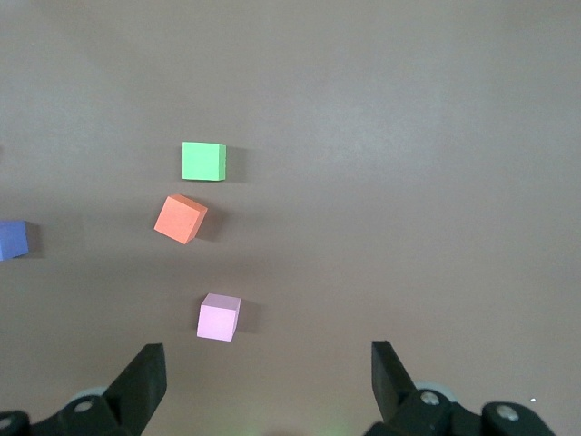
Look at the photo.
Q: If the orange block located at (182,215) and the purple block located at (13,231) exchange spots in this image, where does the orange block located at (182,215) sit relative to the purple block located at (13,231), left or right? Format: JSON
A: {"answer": "left"}
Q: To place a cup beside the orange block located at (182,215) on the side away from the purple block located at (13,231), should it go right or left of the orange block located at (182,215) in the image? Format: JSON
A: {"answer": "right"}
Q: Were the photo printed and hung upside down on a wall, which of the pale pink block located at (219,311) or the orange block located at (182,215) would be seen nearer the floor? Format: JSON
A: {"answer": "the orange block"}
